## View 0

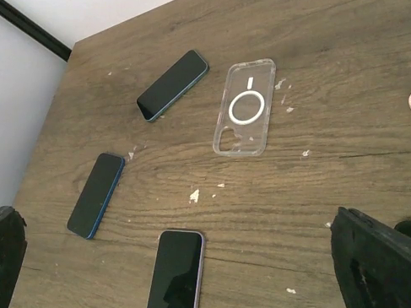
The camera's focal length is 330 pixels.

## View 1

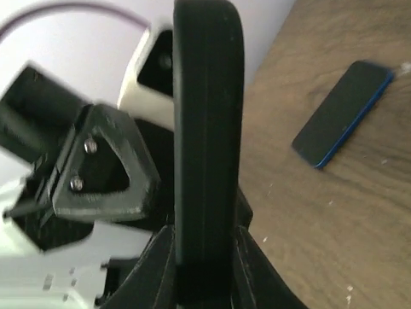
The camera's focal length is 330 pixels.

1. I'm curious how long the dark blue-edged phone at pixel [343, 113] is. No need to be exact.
15 centimetres.
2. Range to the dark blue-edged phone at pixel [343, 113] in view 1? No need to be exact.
41 centimetres.
